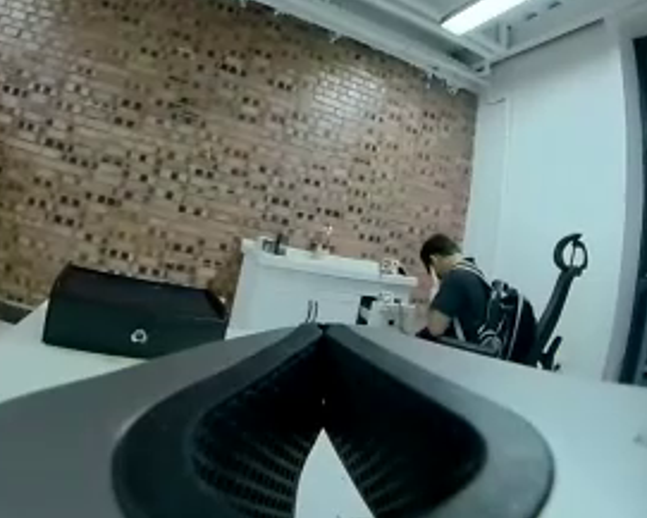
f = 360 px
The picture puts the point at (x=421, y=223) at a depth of 2.79 meters.
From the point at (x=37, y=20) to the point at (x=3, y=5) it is 0.28 meters.
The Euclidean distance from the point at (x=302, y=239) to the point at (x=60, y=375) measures 2.08 meters.
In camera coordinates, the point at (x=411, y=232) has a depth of 2.76 meters.
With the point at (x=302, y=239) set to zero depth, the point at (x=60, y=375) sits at -2.06 meters.
